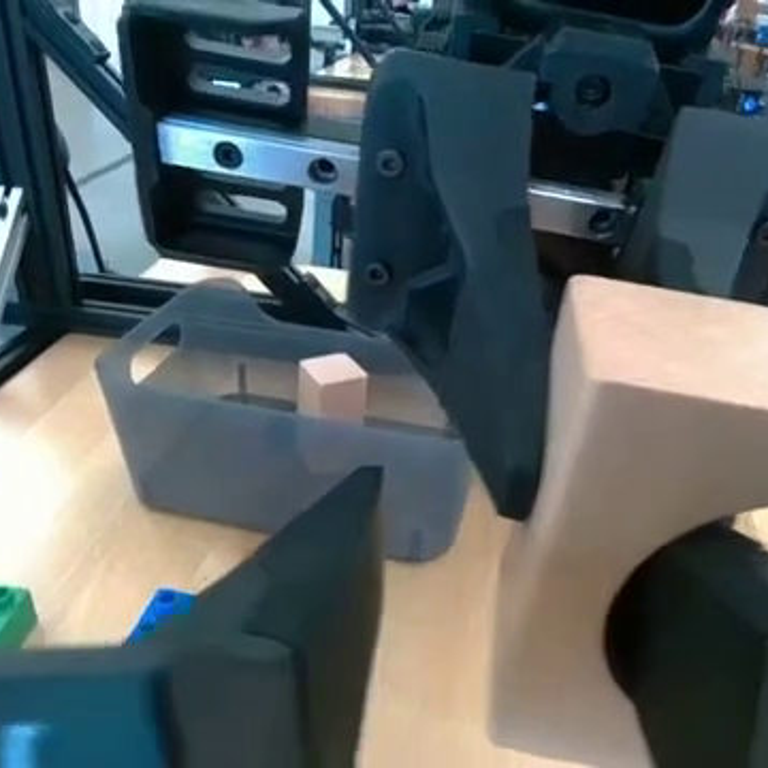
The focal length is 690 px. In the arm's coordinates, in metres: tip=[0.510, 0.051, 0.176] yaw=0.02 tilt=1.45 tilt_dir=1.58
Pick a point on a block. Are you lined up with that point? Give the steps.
Block: at (685, 451)
Spot straight below the gripper: (494, 496)
Offset right in the picture ≈ 0.016 m
Offset up in the picture ≈ -0.024 m (measured in the arm's xy plane; from this camera angle, the point appears above the landing spot)
Picture right, in the arm's axes = (cos(yaw), sin(yaw)) = (cos(0.02), sin(0.02)) = (1.000, 0.020)
Picture up, in the arm's axes = (-sin(yaw), cos(yaw)) = (-0.020, 1.000)
Move = offset right × picture right + offset up × picture up = 0.016 × (1.000, 0.020) + (-0.024) × (-0.020, 1.000) = (0.016, -0.024) m
Goal = tip + move = (0.510, 0.051) + (0.016, -0.024) = (0.526, 0.027) m
Distance to move = √(0.016² + (-0.024)²) = 0.029 m
Lined up (within 0.02 m)? 0.029 ≥ 0.02, so no
